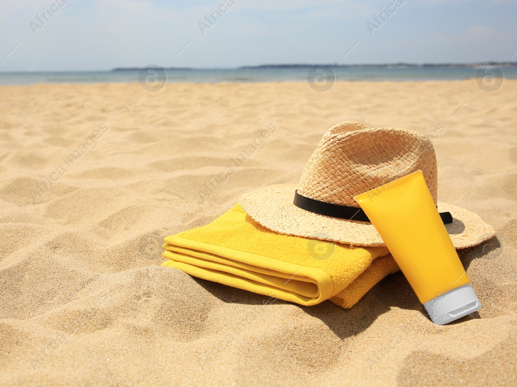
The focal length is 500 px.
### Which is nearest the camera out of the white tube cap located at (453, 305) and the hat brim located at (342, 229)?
The white tube cap is closer.

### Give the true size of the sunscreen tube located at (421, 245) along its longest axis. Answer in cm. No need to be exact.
My estimate is 17 cm.

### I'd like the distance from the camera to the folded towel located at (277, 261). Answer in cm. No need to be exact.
Somewhere near 59 cm.

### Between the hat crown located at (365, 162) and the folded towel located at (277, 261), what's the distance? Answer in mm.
Roughly 183 mm.

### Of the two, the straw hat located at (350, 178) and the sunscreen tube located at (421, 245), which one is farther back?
I'd go with the straw hat.

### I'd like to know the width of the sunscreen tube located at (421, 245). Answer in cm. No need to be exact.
It's about 6 cm across.

